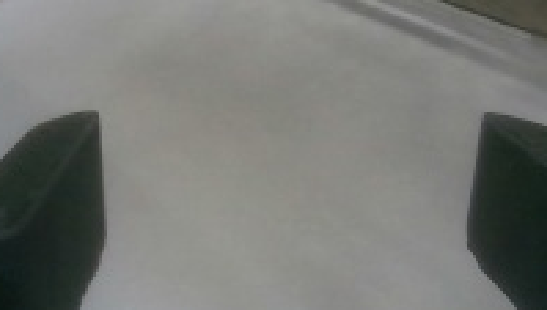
Depth estimate for pixel (545, 149), please. Measure in millimeters. Tell me briefly.

Roughly 90 mm.

Pixel (15, 165) nearer to the lens than pixel (160, 220)?

Yes

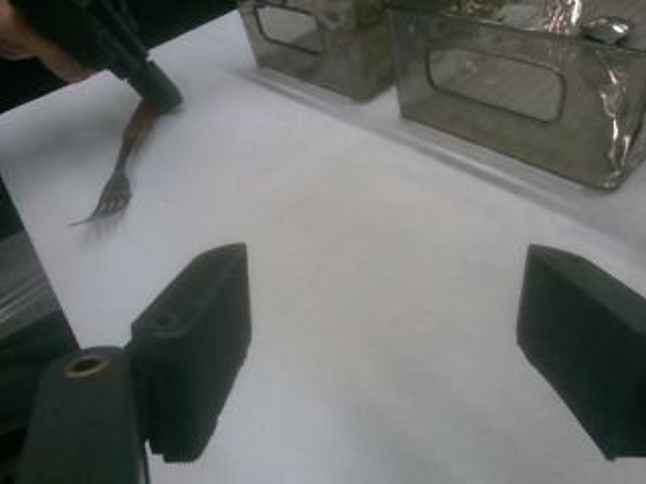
Depth estimate for the fork @ (114, 190), please. Measure in millimeters. Tell me briefly.

Roughly 319 mm.

Pixel (269, 55) nearer to the lens than pixel (110, 321)?

No

